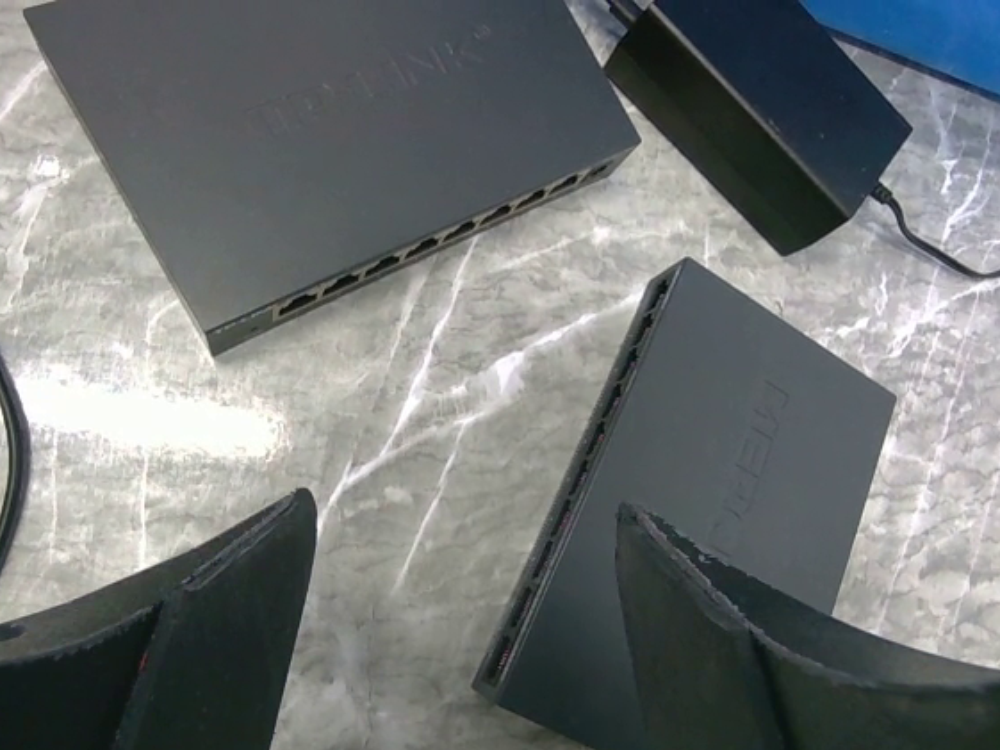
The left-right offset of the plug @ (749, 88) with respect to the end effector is 9.5 cm to the right.
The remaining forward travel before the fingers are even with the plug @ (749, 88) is 16.8 cm.
